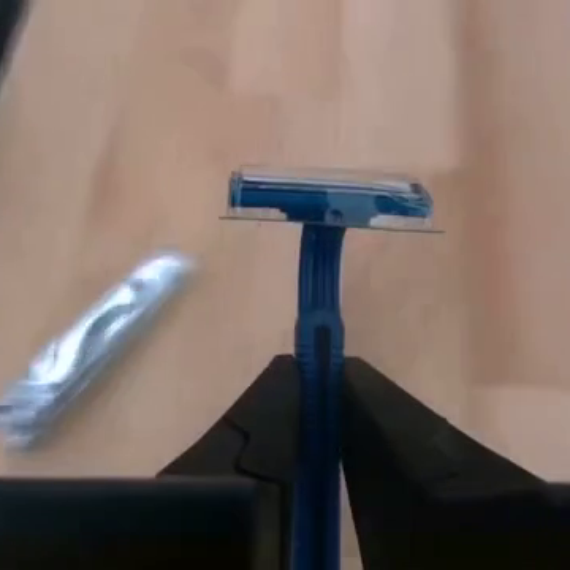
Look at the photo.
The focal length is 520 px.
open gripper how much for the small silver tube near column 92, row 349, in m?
0.017 metres

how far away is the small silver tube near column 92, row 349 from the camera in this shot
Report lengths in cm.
16.3 centimetres

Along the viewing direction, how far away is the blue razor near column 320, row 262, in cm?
10.1 centimetres

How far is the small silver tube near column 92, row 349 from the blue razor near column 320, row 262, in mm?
95 millimetres

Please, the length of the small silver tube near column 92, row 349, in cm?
7.8 centimetres

